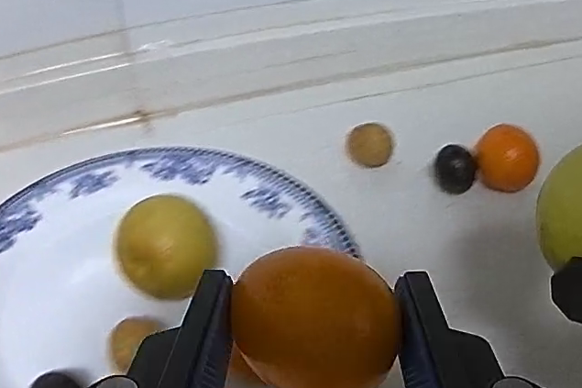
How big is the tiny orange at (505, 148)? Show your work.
Real size ≈ 3.9 cm
Edge pixels: (500, 125), (515, 191)
Size in the image = √((515 − 500)² + (191 − 125)²) = 68 px
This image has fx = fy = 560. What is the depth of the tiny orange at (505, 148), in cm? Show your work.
Distance from the camera = focal length × real size ÷ size in the image = 560 × 3.9 ÷ 68 = 32.1 cm
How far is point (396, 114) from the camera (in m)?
0.391
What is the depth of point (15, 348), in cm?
22.5
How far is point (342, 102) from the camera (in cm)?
40.3
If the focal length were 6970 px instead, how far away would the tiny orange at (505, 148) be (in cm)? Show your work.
Distance from the camera = focal length × real size ÷ size in the image = 6970 × 3.9 ÷ 68 = 399.8 cm
